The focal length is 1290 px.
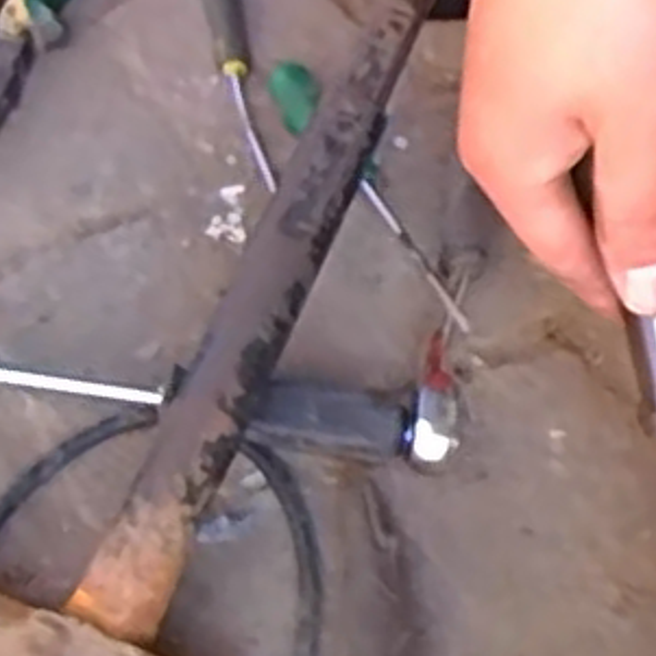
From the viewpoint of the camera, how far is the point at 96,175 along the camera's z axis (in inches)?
19.87

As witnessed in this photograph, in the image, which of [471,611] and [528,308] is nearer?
[471,611]

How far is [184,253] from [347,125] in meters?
0.085

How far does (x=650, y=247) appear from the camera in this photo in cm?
32.7

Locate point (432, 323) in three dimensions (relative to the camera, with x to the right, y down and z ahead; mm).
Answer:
(38, -2, 475)

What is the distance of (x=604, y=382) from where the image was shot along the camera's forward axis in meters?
0.476

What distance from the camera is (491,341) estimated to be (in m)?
0.476

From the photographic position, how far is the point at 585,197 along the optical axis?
342 millimetres

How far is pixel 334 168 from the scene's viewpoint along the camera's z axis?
0.433 m

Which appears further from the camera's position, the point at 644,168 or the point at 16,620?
the point at 16,620

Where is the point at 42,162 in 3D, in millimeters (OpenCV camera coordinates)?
(-112, -65, 505)

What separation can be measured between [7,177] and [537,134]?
0.824 ft

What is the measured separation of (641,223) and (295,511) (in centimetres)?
16.2

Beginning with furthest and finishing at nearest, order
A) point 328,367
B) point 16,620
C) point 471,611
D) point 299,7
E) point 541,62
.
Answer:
1. point 299,7
2. point 328,367
3. point 471,611
4. point 16,620
5. point 541,62

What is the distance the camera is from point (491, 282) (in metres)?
0.484

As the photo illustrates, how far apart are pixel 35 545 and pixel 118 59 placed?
0.723 ft

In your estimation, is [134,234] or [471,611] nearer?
[471,611]

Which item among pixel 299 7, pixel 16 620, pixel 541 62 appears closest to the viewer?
pixel 541 62

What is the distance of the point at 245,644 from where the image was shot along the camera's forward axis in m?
0.408

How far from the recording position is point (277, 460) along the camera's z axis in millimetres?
435

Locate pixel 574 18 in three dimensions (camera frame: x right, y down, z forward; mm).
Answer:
(58, -73, 300)

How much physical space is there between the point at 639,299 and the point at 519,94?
0.066m

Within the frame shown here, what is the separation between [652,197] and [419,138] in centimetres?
21.6
